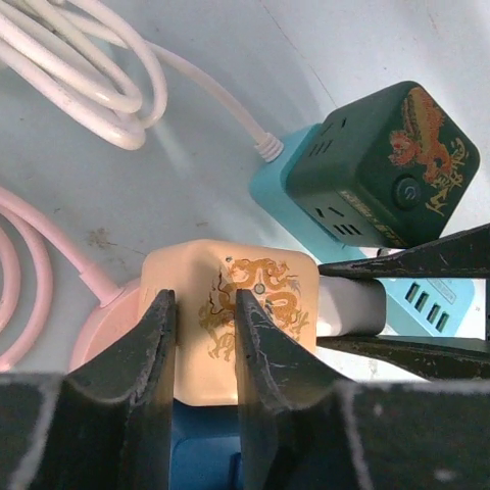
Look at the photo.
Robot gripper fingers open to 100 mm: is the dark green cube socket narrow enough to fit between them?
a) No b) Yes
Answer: b) Yes
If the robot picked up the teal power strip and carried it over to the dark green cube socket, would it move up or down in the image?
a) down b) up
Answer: b) up
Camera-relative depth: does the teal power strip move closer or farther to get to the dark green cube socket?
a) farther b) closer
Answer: b) closer
